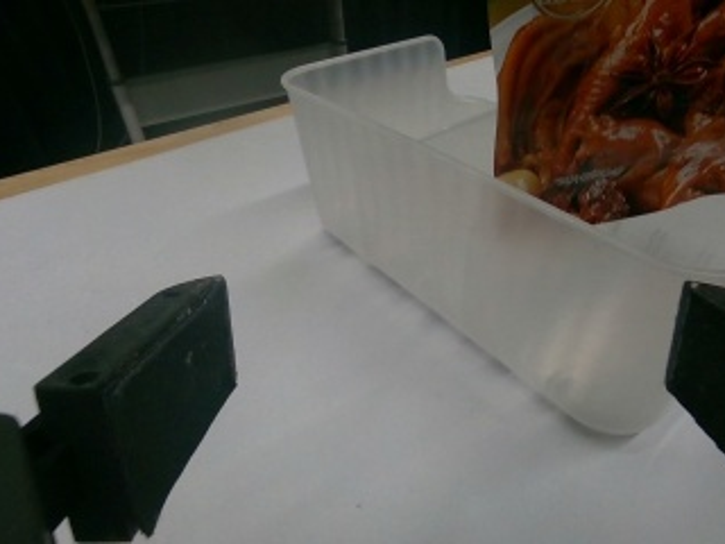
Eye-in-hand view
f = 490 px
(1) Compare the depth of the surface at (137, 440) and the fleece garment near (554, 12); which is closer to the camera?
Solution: No fleece garment in view.
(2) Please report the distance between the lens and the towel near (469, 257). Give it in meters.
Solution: Towel not found.
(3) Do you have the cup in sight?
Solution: No.
